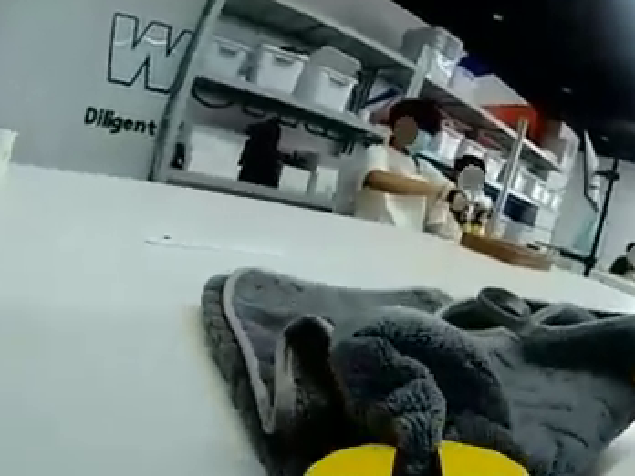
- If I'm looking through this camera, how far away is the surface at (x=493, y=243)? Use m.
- about 1.31 meters
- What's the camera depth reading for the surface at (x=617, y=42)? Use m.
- about 2.34 meters
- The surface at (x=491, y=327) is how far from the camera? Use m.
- about 0.22 meters
